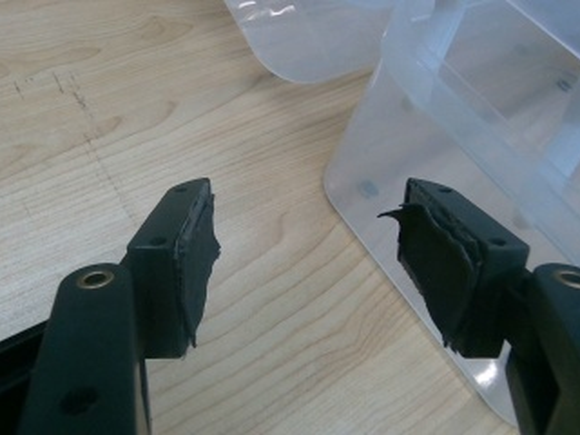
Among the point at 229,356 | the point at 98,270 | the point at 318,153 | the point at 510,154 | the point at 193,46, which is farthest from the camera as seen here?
the point at 193,46

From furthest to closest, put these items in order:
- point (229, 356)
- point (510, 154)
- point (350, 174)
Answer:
1. point (350, 174)
2. point (229, 356)
3. point (510, 154)

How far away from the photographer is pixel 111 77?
233 millimetres

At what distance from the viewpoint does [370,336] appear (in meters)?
0.192

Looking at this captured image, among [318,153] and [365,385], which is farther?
[318,153]

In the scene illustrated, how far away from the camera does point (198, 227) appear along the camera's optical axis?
9.0 centimetres

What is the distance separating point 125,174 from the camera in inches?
8.01

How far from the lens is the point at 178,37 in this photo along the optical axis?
0.867 ft

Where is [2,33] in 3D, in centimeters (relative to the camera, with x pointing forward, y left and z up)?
(22.9, 17.3, 11.1)

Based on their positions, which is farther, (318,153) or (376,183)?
(318,153)

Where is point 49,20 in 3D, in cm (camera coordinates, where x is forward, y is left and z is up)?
(24.4, 15.3, 12.5)

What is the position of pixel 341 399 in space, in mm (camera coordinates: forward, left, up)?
(174, -23, -81)

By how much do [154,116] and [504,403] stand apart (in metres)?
0.236

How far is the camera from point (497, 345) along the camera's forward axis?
84 mm

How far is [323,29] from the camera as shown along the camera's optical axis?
30.2 centimetres

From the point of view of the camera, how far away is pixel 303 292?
19.5cm

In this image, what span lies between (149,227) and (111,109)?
0.168 m

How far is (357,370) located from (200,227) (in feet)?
0.410

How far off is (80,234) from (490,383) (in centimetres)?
20.9

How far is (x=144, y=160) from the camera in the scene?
0.210 meters

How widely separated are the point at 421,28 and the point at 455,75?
2.3cm

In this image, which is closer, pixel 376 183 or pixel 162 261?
pixel 162 261
